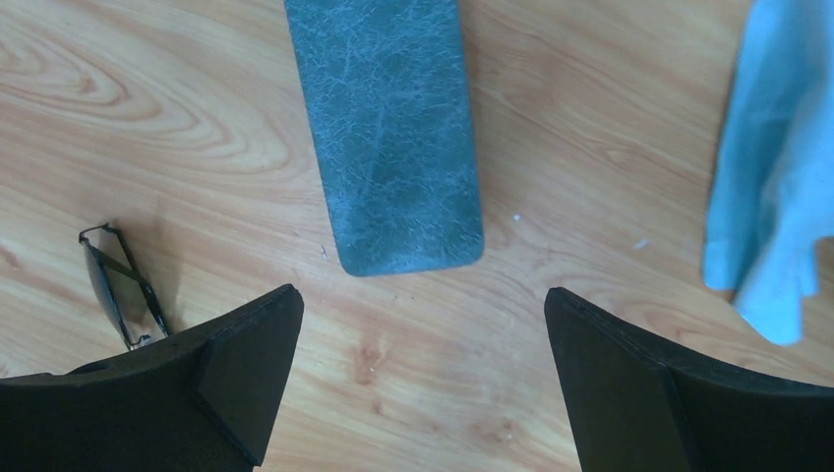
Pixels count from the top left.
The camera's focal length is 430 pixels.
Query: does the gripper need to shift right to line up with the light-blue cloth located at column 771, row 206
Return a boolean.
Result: True
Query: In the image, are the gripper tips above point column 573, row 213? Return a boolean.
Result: False
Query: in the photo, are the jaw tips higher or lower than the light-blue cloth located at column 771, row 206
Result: Lower
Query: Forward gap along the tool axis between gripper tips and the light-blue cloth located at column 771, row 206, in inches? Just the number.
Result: 2.0
